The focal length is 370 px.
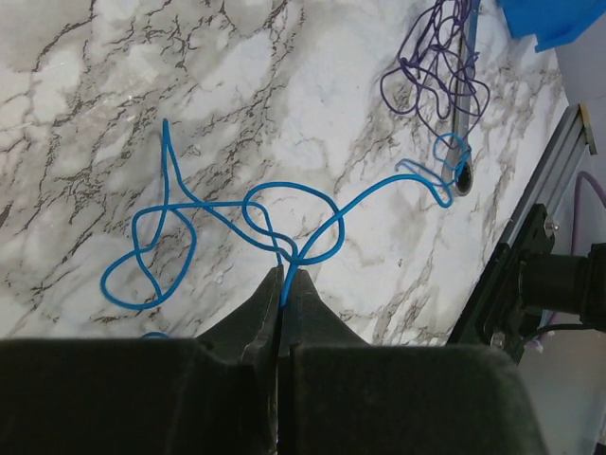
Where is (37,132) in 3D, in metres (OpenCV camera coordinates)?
(-0.110, -0.041, 0.151)

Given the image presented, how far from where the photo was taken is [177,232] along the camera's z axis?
0.617ft

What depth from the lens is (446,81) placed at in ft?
1.090

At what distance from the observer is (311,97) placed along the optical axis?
238 mm

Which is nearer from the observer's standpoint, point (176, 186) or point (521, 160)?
point (176, 186)

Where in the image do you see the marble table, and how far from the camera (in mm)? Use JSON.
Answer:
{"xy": [237, 77], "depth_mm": 206}

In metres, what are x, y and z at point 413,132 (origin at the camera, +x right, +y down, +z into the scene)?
(0.089, -0.082, 0.305)

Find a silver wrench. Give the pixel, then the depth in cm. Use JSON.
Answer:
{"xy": [461, 114], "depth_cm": 34.1}

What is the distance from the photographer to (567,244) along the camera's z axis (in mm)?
538

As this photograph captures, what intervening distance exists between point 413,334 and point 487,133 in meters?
0.223

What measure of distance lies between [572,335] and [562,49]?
413 mm

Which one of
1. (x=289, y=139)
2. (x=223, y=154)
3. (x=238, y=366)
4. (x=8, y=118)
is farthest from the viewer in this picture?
(x=289, y=139)

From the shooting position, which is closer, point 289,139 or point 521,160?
point 289,139

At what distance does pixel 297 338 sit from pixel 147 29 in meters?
0.171

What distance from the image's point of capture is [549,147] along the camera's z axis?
0.488m

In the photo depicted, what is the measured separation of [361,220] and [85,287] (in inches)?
7.00

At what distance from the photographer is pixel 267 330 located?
84 millimetres

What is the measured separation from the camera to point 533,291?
1.322 ft

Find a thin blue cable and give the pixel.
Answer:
[284, 194]

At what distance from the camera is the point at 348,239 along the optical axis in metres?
0.263
